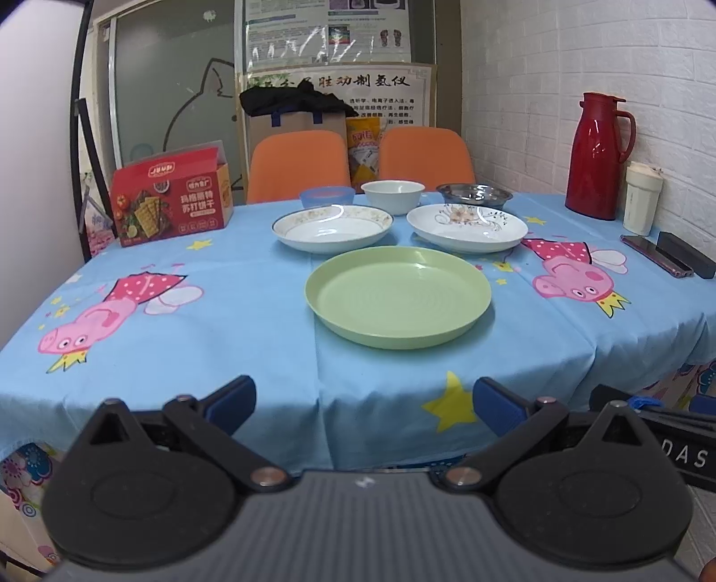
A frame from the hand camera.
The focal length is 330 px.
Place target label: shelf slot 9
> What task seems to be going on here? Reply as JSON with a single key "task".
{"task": "handling dishes on a table with a gripper"}
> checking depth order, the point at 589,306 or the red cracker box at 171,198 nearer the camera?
The point at 589,306.
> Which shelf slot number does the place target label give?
The label gives shelf slot 9.
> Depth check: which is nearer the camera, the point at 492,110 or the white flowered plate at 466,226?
The white flowered plate at 466,226.
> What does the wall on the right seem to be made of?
White-painted brick or brick-patterned panels
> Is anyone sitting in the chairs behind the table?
No, nobody is sitting in the chairs.
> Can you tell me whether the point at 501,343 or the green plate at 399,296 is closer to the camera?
The point at 501,343.
